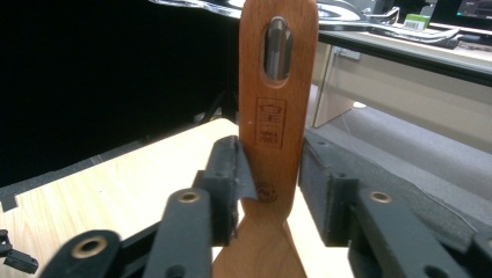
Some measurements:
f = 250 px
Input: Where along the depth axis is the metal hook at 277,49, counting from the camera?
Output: About 8.4 centimeters.
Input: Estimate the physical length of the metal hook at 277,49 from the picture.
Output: About 2.1 centimeters, I think.
